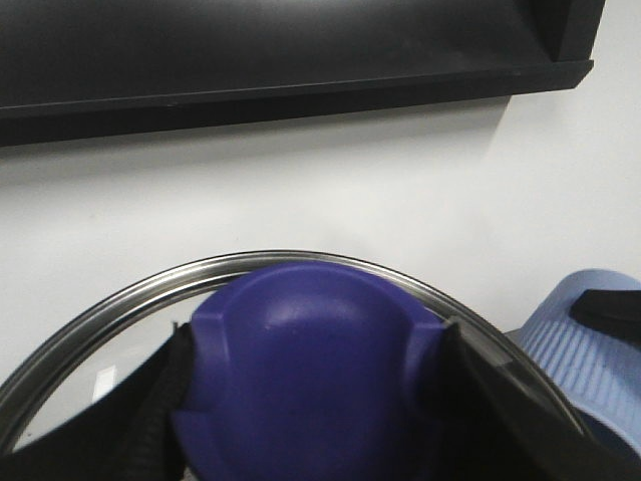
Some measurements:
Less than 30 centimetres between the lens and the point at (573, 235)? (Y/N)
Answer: N
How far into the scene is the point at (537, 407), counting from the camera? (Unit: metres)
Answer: 0.084 metres
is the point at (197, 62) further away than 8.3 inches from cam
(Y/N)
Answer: Y
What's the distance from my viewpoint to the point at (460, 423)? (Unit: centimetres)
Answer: 10.9 centimetres
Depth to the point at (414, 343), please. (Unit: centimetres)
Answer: 10.9 centimetres
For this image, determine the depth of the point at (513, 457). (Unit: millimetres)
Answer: 89 millimetres
